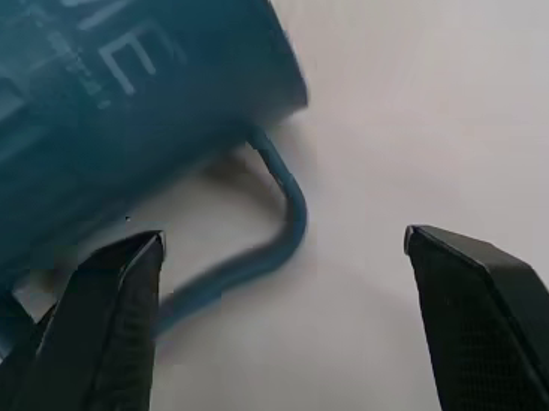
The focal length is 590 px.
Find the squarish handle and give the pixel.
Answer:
(241, 244)

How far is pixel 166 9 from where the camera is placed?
3.34 inches

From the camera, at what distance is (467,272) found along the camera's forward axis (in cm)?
7.9

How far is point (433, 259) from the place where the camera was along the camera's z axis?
91 mm

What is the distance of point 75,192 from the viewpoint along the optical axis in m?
0.094

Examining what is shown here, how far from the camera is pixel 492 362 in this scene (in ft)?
0.231

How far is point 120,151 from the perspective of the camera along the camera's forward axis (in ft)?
0.302

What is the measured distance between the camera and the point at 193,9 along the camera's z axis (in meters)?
0.086

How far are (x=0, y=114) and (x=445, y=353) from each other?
0.073 m

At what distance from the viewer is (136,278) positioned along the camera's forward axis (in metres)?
0.086

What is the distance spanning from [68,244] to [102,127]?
2.9cm

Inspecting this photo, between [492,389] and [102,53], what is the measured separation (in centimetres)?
6.9

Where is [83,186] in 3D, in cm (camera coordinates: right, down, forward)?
(-3.1, -0.3, 9.3)

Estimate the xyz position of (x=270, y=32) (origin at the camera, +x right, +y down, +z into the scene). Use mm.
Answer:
(-1, -27, 92)

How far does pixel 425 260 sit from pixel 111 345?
0.169 feet
